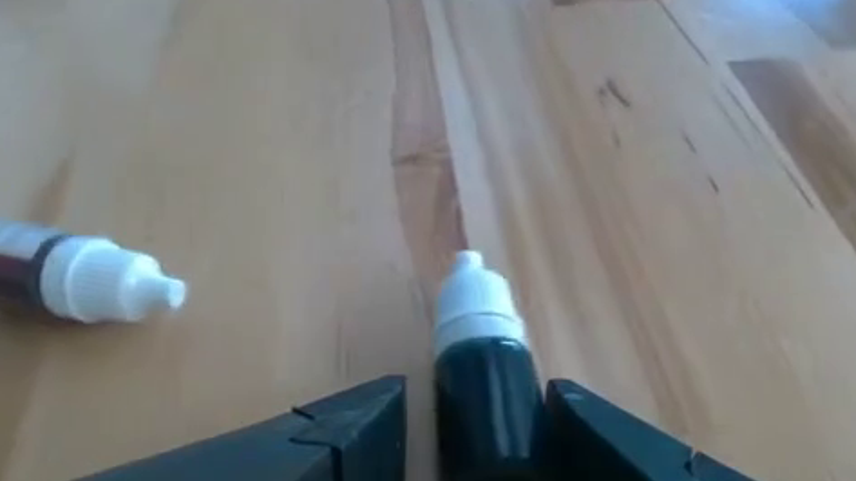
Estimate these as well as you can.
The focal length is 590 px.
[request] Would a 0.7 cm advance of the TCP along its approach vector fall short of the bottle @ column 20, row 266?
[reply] yep
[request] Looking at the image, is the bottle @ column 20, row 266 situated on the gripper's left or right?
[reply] left
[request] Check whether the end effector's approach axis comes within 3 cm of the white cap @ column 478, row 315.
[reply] yep
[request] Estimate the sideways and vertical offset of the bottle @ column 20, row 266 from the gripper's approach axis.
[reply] 9.3 cm to the left, 2.1 cm up
